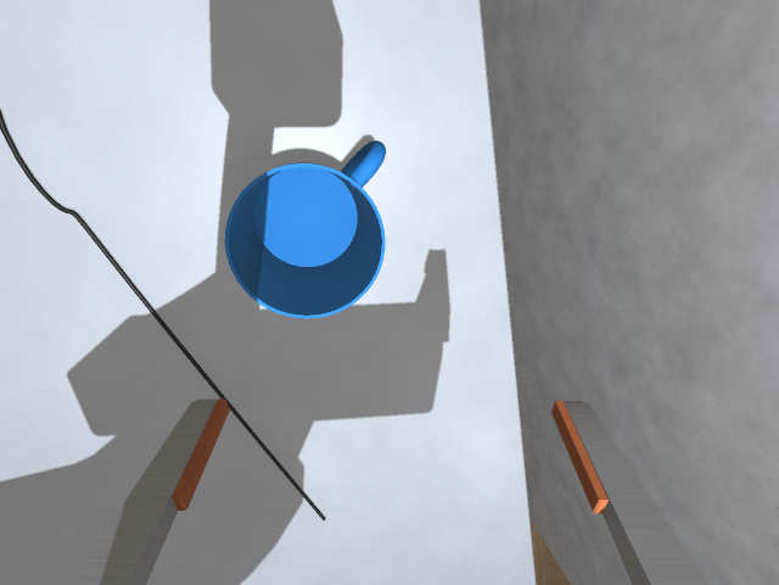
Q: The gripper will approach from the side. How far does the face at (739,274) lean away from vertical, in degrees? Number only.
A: 0
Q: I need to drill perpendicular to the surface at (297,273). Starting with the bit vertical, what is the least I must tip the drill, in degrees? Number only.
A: 88
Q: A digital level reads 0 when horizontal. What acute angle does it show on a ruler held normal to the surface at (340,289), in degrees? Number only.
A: 1
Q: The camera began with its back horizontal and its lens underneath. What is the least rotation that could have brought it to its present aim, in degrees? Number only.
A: 22
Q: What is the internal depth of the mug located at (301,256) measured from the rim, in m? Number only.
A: 0.09
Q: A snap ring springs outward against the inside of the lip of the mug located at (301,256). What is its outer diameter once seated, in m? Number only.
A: 0.08
